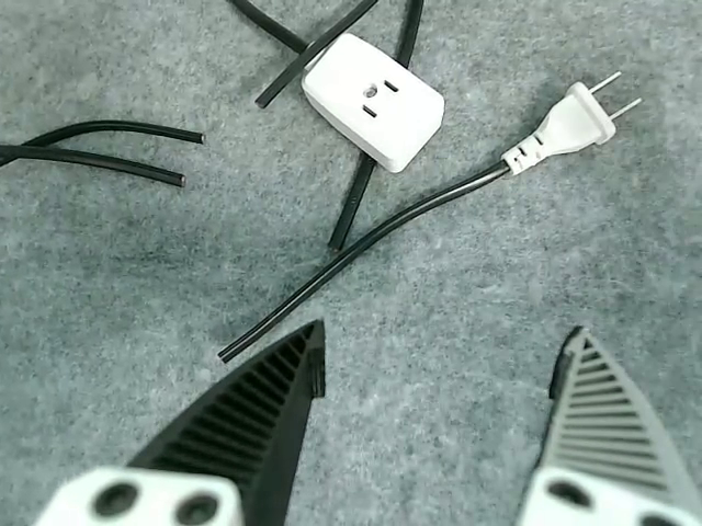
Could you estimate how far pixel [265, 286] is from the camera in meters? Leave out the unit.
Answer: 0.194
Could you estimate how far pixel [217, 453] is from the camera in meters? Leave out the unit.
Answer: 0.085
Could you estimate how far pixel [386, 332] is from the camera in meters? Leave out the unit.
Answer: 0.188
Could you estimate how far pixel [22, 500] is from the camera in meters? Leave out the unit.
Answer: 0.191
